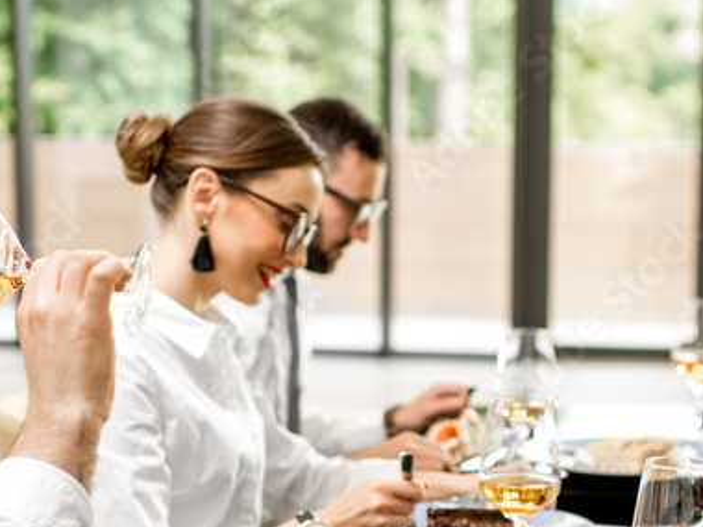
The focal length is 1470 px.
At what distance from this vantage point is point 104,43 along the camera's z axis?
8594 millimetres

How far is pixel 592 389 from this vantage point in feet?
24.8

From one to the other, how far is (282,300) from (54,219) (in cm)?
587

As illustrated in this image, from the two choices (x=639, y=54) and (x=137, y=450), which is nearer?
(x=137, y=450)

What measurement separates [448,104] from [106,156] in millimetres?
2041

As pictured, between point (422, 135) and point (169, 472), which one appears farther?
point (422, 135)

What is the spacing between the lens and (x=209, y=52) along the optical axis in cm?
848

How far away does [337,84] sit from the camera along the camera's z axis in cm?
842

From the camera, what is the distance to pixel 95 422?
1347 mm

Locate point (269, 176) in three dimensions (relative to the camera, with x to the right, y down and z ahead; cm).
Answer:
(-13, -14, 235)

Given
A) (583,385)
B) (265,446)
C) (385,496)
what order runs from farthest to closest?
(583,385)
(265,446)
(385,496)

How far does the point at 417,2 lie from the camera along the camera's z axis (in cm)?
829

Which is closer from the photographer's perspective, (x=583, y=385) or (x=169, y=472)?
(x=169, y=472)

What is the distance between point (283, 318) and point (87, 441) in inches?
72.6

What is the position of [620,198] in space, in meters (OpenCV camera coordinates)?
(1.50, -0.36, 8.25)

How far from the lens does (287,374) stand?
321cm

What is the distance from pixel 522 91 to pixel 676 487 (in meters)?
6.96

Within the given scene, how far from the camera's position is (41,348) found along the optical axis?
1333 mm

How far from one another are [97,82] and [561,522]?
6857 millimetres

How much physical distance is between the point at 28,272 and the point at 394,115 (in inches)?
280

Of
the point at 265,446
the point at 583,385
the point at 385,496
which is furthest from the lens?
the point at 583,385

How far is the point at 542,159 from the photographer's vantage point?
27.1 ft

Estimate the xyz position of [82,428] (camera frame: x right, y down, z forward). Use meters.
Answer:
(-0.24, 0.15, 1.33)
